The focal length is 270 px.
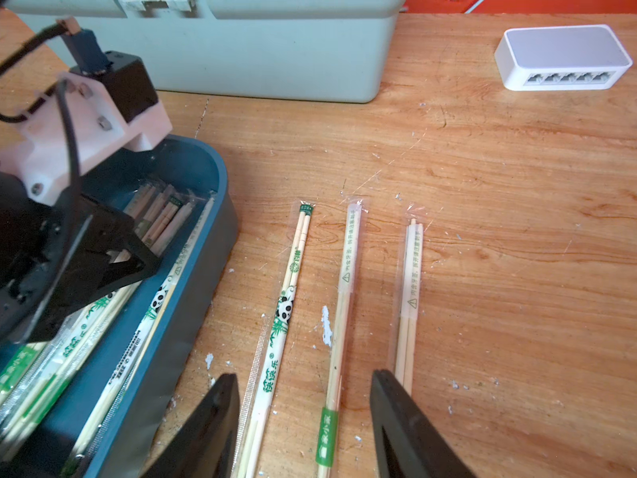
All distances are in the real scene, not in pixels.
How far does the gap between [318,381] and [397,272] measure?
0.323ft

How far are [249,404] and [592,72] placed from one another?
426 mm

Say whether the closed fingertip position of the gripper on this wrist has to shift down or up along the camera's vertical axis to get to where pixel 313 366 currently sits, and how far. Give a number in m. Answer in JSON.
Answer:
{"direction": "down", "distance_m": 0.037}

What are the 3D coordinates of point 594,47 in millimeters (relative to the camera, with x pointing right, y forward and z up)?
(284, 287, 184)

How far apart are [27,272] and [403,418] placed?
19.1 centimetres

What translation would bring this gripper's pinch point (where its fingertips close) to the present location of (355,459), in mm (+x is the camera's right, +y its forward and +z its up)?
(27, 76, -80)

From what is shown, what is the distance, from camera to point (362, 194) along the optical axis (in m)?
0.255

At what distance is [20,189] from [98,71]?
0.234 feet

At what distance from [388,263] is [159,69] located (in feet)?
1.074

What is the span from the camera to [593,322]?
0.199 meters

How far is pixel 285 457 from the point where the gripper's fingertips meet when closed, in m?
0.114

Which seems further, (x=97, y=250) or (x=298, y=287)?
(x=298, y=287)

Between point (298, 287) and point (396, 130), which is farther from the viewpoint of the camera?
point (396, 130)

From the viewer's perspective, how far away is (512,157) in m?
0.263

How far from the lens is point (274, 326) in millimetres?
202

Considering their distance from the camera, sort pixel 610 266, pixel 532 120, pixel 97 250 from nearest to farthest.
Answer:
pixel 97 250
pixel 610 266
pixel 532 120

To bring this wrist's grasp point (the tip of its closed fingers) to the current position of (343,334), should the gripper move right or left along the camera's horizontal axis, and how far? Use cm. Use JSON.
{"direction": "right", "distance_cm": 2.2}

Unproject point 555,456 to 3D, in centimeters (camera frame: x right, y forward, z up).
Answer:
(14.0, 16.9, -12.0)

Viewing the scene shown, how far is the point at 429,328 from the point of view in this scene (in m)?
0.203

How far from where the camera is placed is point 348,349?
0.199 metres

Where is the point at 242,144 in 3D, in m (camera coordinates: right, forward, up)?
(-0.085, 0.291, 0.098)

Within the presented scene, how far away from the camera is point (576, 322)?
19.9 cm

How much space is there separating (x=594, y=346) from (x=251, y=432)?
23.7cm

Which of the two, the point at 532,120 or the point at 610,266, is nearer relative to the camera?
the point at 610,266

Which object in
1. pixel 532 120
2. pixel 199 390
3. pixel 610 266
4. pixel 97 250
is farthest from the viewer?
pixel 532 120

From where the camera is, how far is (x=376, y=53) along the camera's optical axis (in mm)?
245

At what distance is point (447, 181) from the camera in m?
0.256
